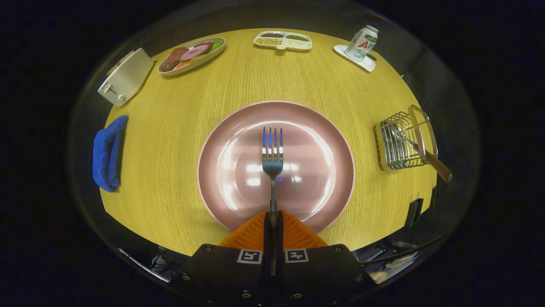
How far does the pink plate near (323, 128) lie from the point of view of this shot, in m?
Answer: 0.177 m
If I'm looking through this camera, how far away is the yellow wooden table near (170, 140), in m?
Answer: 0.167 m
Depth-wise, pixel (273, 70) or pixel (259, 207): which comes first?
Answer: pixel (259, 207)
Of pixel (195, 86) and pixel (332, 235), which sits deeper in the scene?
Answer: pixel (195, 86)
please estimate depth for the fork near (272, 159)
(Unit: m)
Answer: 0.156 m
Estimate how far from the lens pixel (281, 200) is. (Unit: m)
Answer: 0.161 m
